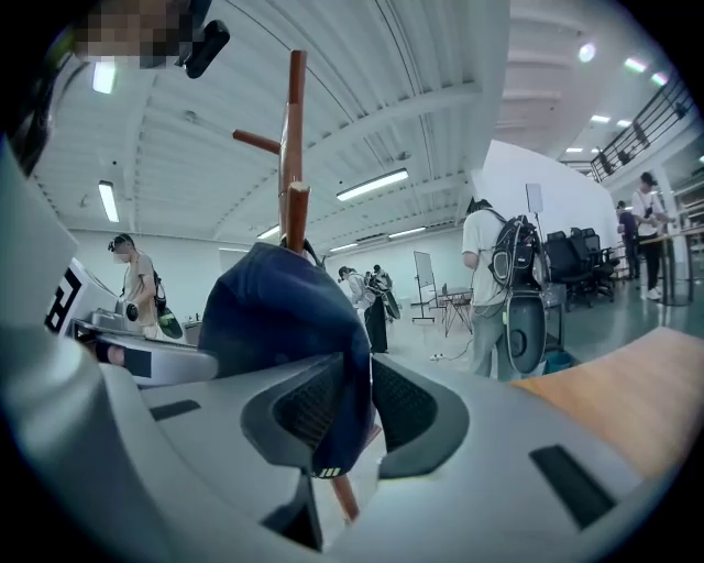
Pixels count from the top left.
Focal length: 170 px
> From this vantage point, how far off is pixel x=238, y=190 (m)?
2.31
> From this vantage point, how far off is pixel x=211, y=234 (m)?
3.49
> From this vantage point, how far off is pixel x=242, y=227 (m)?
3.55
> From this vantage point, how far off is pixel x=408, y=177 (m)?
2.74
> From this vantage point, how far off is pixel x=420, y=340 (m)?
3.00
